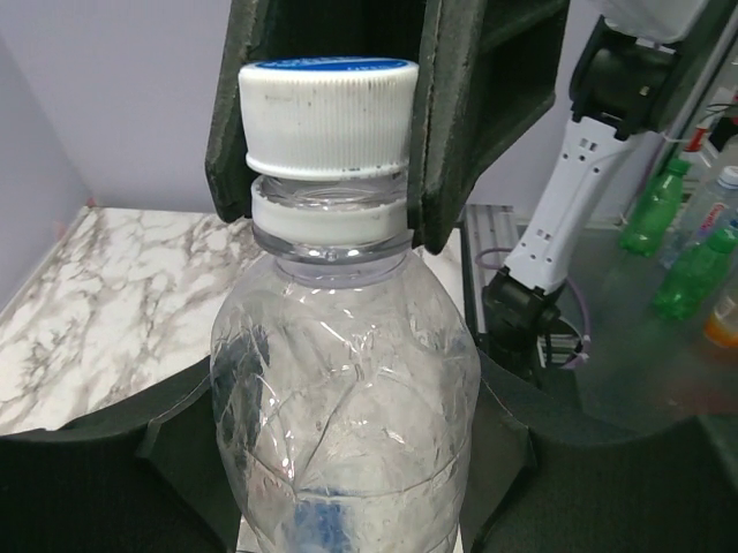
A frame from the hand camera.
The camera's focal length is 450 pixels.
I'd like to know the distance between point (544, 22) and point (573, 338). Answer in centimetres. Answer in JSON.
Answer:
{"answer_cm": 63.4}
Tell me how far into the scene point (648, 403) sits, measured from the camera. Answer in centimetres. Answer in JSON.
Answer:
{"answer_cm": 59.6}
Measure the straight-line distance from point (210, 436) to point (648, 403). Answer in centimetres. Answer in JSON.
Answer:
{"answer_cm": 65.6}
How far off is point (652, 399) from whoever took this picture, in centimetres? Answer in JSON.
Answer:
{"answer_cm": 60.1}
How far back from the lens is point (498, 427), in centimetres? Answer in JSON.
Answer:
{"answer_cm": 7.6}
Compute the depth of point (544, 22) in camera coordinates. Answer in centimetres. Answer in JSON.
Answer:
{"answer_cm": 10.6}
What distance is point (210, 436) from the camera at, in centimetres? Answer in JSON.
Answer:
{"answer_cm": 9.3}
